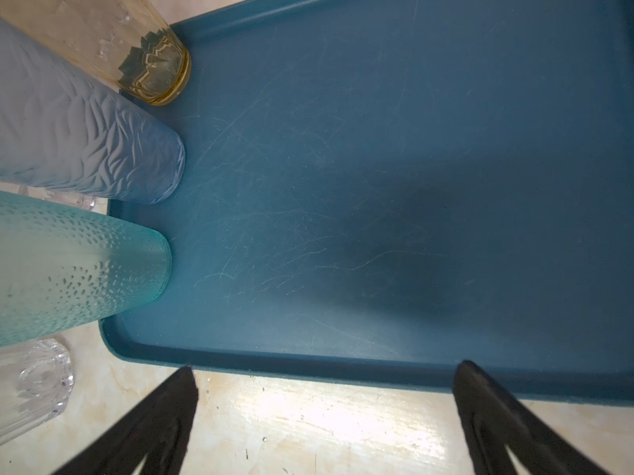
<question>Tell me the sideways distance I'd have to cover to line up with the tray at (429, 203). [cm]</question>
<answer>right by 6.8 cm</answer>
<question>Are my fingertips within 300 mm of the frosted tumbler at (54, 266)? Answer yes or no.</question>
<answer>yes</answer>
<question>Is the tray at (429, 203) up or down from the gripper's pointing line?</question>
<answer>up</answer>
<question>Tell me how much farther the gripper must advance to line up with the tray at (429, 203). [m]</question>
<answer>approximately 0.094 m</answer>
